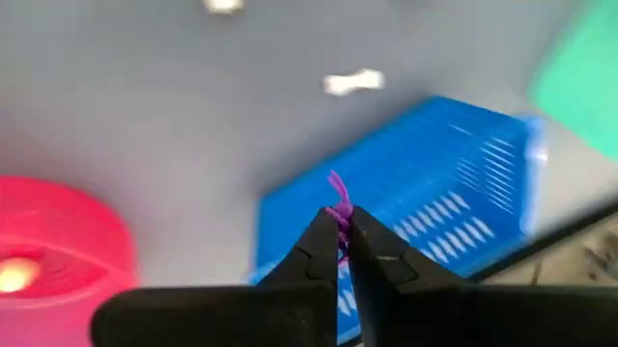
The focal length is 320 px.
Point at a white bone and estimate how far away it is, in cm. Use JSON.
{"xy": [368, 78], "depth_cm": 16.2}
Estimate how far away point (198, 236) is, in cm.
19.6
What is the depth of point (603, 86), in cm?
17.3
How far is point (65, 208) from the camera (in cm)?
13.9
